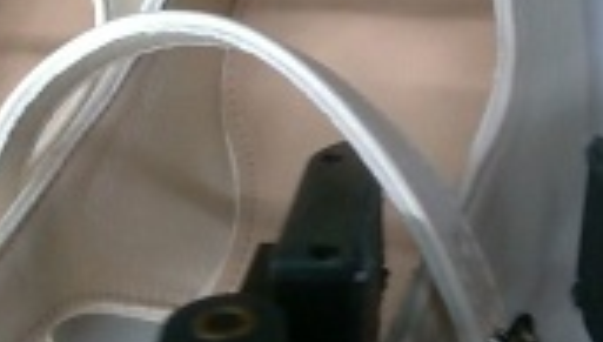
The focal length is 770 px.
Input: What's the distance from my viewpoint to point (1, 72)?
Output: roughly 184 millimeters
Input: How far away does point (322, 308) sit from the point where this was shot?
Output: roughly 76 millimeters
Input: what's the real distance point (541, 65) to point (417, 37)
Output: roughly 53 millimeters
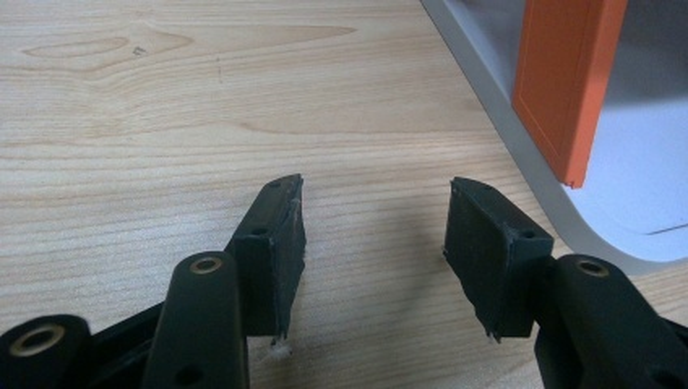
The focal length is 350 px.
Input: What's the distance from my viewpoint to point (137, 136)?
Output: roughly 123 millimeters
Input: How far away does point (138, 76) sit from the point where this was shot?
Output: roughly 137 millimeters
Input: what's the real distance point (484, 373) to point (377, 352)
Output: roughly 30 millimeters
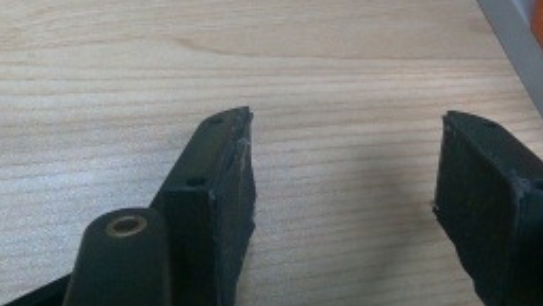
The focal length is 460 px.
Input: What's the distance from my viewpoint to point (286, 217)?
Output: roughly 110 millimeters
Input: How far away does point (52, 168) sit from the point where this was shot?
Output: roughly 111 millimeters
Input: what's the real distance point (335, 253) to point (441, 251)
Output: roughly 26 millimeters
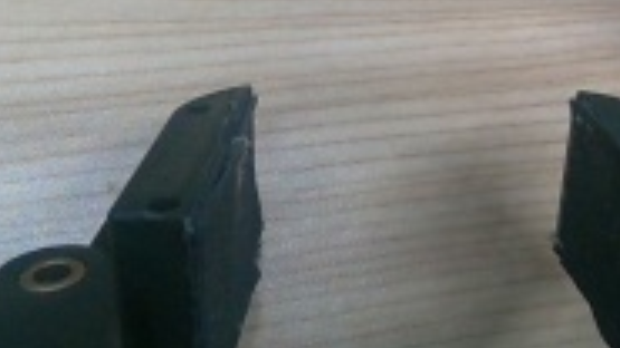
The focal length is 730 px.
Input: What's the distance from my viewpoint to point (413, 175)?
Output: roughly 117 millimeters
Input: How far away does point (413, 81) sit from the point where this was shot?
Output: roughly 125 millimeters
Input: what's the real distance point (51, 115) to point (413, 175)
Output: roughly 58 millimeters
